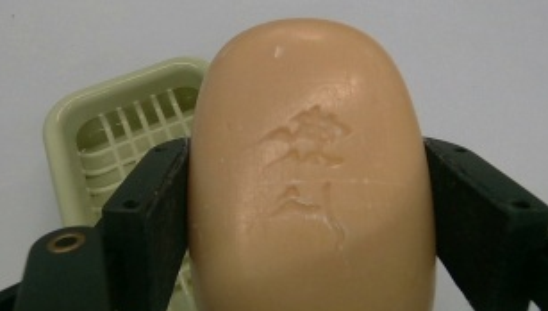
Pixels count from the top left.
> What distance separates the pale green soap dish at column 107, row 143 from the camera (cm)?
18.5
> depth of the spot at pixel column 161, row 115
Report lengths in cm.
19.2
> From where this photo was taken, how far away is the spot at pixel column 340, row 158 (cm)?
7.9
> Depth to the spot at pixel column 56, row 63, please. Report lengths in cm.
22.3
